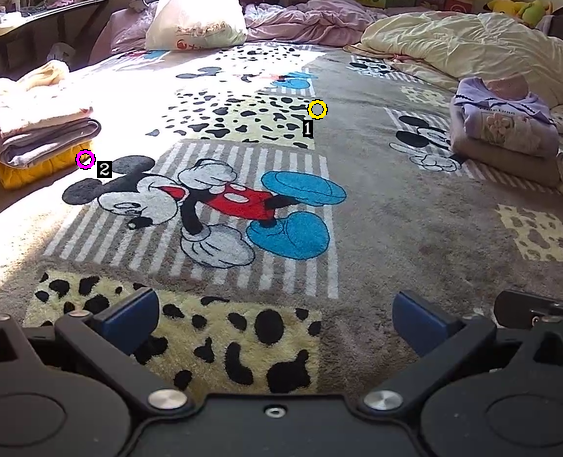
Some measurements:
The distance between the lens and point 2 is 54 centimeters.
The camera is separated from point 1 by 75 centimeters.
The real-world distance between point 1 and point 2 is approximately 48 centimeters.
